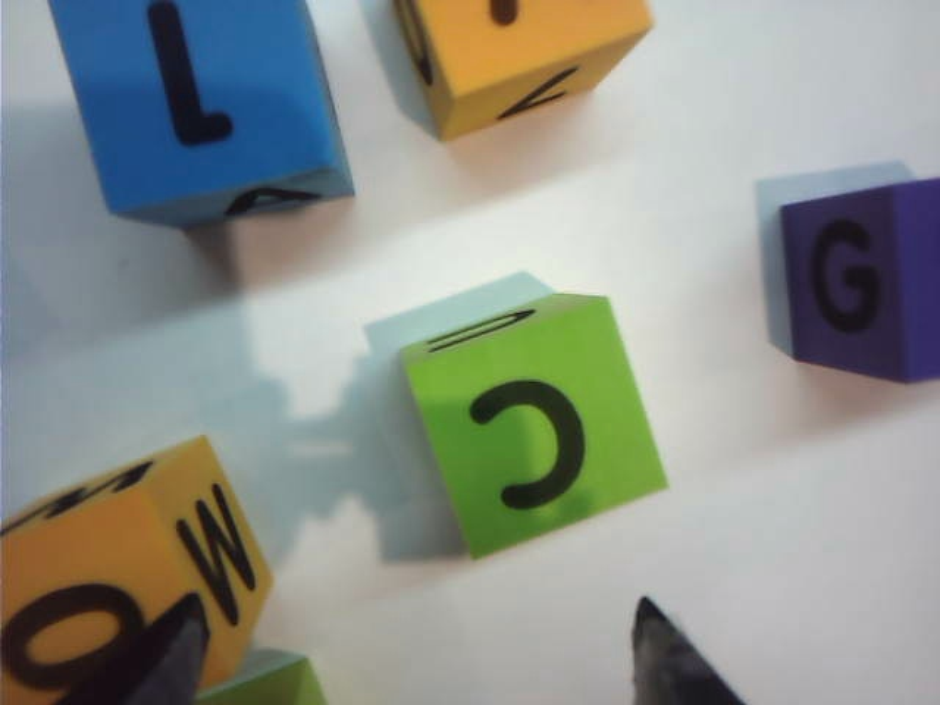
If I put my fingers on the left side of the yellow-orange cube at (106, 551), from the camera's view, are they between the yellow-orange cube at (106, 551) and the green block at (526, 395)?
No
To pass between the blue block at (203, 94) and the green block at (526, 395) without going around either, which side of the green block at (526, 395) should the fingers skim past, left or right?
Left
If a scanner read this picture from top to bottom, which of the yellow-orange cube at (106, 551) or the blue block at (203, 94) would get scanned first?
The blue block
To find the blue block at (203, 94) in a copy of this photo flipped top-to-bottom, should you look on the right or left?
Left
Zoomed in at the bottom of this image and scrolling up, which of the yellow-orange cube at (106, 551) or the green block at (526, 395) comes into view first?
The yellow-orange cube
